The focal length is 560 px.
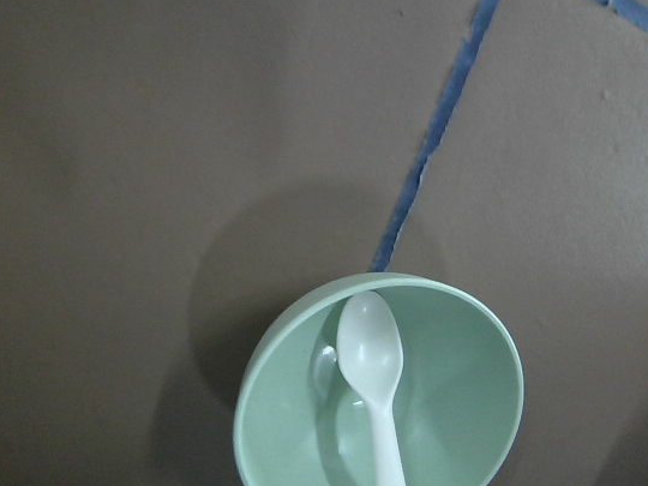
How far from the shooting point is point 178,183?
0.25 m

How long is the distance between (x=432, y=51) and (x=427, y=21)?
0.01m

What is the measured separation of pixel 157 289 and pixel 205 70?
103 mm

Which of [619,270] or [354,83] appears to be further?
[619,270]

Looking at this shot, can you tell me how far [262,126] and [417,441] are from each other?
0.586 feet

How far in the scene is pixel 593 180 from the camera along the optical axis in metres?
0.30

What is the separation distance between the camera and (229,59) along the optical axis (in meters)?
0.24

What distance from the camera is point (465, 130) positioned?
0.905 feet

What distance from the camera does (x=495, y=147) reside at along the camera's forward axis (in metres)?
0.28

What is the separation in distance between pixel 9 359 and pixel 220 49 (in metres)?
0.17

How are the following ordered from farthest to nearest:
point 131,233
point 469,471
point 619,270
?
point 619,270 → point 469,471 → point 131,233

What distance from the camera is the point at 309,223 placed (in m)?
0.27

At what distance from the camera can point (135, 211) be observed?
250 mm

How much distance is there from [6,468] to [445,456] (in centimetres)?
21.6

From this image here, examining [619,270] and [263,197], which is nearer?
[263,197]

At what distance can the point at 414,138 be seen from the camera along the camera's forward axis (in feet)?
0.89

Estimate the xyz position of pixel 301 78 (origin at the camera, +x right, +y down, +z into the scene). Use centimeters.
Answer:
(-1.0, -7.4, 25.1)

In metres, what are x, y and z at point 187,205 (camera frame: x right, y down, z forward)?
(-0.062, -0.017, 0.255)

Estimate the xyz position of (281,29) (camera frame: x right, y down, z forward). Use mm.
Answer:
(-19, -93, 243)

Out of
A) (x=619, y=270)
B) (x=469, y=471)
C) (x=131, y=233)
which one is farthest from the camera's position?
(x=619, y=270)

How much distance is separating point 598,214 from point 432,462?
0.527ft

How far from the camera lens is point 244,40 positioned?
0.24m

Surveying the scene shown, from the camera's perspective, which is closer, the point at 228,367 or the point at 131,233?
the point at 131,233
